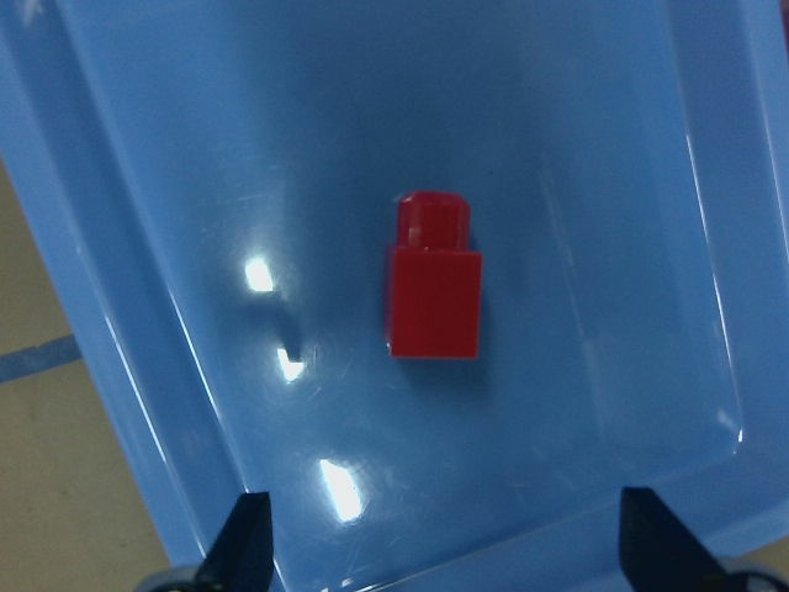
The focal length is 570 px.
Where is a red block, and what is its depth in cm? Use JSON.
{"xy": [434, 270], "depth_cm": 19.6}
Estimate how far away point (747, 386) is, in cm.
24.7
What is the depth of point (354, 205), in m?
0.220
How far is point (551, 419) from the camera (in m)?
0.245
